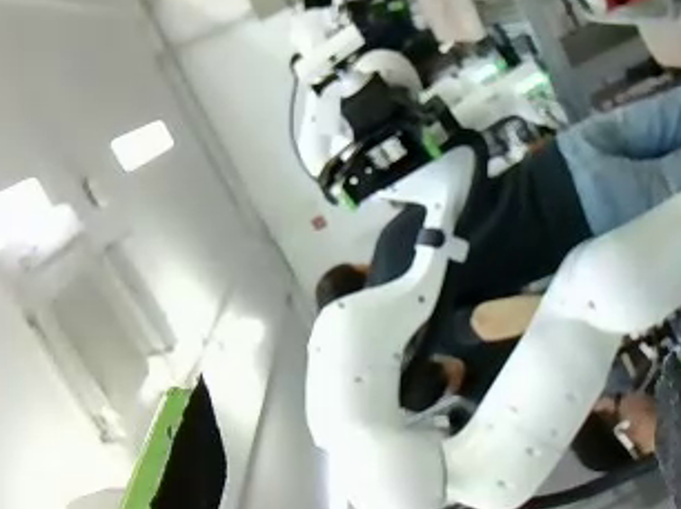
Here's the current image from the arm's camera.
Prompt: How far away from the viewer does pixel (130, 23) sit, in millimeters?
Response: approximately 5457 millimeters

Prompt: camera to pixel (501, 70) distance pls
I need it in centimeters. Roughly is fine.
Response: approximately 259 centimeters

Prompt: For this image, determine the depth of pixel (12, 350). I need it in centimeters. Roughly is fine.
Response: approximately 254 centimeters

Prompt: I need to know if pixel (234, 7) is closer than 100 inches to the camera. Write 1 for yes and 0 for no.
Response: 0

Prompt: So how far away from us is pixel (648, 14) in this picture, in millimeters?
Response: approximately 692 millimeters

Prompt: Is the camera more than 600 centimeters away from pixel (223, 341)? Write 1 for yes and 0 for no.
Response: 0

